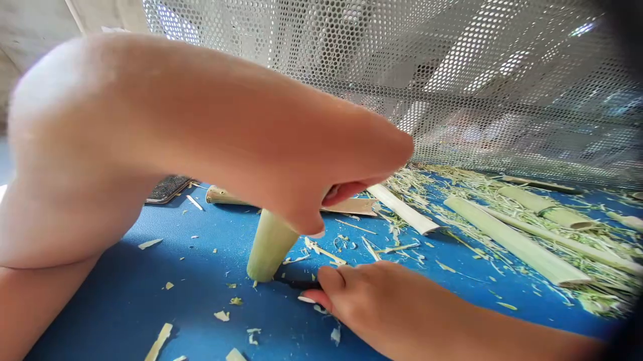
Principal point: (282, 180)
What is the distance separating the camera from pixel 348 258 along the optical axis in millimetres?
199

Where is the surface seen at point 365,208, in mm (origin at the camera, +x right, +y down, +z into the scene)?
(150, 68, 288)

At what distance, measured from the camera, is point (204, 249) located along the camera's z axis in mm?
188

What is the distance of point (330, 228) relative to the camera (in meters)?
0.24

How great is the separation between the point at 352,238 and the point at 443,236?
0.17 metres

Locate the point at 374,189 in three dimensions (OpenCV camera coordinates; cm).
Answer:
(19.5, 2.6, 34.0)

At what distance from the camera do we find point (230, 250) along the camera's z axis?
0.626 feet

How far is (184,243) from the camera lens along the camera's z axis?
193mm

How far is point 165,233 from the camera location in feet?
0.66

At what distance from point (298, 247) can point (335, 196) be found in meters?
0.15

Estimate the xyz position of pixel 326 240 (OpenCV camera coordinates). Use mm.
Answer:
(60, 111, 222)

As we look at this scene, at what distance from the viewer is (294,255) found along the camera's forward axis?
19.3cm

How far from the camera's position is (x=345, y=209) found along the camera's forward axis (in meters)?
0.28

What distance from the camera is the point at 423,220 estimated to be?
0.25 m

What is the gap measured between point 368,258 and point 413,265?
59mm
